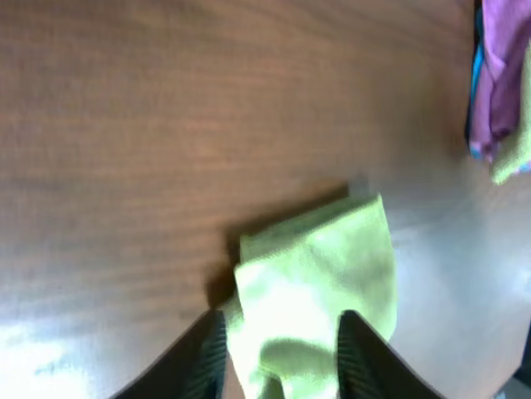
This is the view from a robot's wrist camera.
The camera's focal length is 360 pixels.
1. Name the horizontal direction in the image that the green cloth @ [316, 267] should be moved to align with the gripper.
Left
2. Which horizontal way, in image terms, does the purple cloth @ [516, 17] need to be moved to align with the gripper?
Left
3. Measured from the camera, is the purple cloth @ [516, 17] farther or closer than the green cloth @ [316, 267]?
Farther
